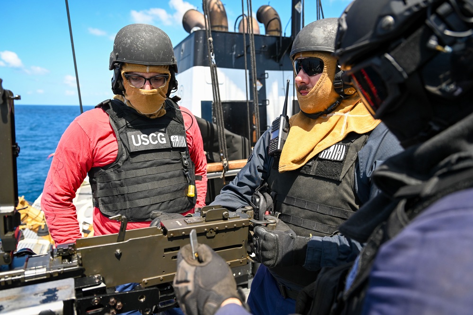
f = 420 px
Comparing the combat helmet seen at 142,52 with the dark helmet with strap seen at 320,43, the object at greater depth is the combat helmet.
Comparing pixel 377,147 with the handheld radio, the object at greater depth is the handheld radio.
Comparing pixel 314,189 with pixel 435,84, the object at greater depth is pixel 314,189.
